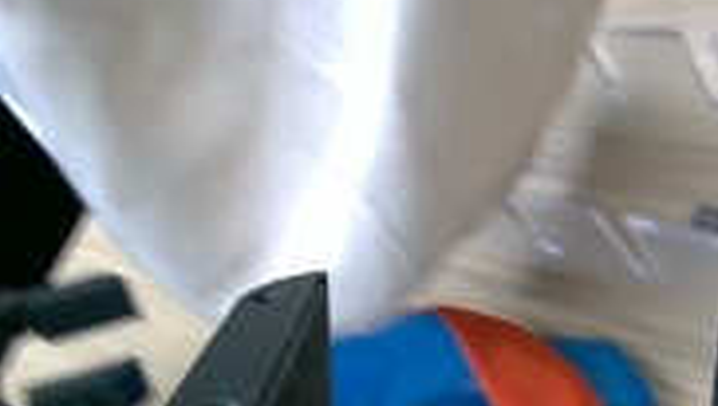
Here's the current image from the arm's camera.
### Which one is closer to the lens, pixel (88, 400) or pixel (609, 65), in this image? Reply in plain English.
Pixel (88, 400) is in front.

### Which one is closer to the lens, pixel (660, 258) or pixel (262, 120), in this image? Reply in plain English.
Pixel (262, 120) is in front.

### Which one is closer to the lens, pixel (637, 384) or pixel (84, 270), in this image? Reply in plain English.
Pixel (637, 384) is in front.

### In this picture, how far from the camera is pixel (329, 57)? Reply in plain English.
I'd say 178 millimetres.

